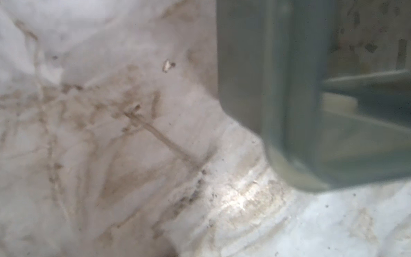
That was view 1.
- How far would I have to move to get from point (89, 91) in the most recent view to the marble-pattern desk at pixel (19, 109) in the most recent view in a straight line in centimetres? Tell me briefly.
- Looks like 2.3 cm.
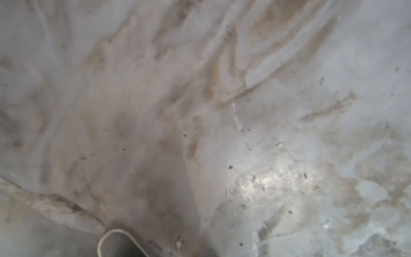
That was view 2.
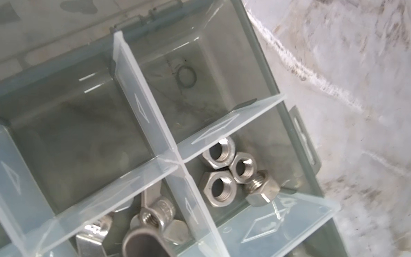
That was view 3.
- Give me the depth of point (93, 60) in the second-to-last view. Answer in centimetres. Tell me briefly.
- Its depth is about 7.0 cm.
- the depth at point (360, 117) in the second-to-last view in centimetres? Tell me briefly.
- Point (360, 117) in the second-to-last view sits about 9.0 cm away.
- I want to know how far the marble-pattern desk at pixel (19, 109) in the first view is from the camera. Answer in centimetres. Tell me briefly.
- Looks like 6.7 cm.
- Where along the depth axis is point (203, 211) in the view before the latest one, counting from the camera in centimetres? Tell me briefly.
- Maybe 8.8 cm.
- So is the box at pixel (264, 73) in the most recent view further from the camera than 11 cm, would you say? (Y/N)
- Y
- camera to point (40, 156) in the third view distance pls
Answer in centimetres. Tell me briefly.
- Its depth is about 13.4 cm.
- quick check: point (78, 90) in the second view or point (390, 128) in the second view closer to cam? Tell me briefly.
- It looks like point (78, 90) in the second view is nearer.
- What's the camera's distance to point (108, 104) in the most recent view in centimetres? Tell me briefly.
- Point (108, 104) in the most recent view sits about 15.3 cm away.
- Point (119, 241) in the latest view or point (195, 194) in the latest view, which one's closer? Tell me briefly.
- Point (195, 194) in the latest view is closer.
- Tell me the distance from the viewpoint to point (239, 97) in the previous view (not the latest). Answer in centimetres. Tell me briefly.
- The camera is 8.1 cm from point (239, 97) in the previous view (not the latest).
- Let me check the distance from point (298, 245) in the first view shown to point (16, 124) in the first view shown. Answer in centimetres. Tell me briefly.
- Best guess: 11.9 cm.
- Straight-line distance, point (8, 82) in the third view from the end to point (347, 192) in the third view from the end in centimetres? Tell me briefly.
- The distance is about 13.1 cm.
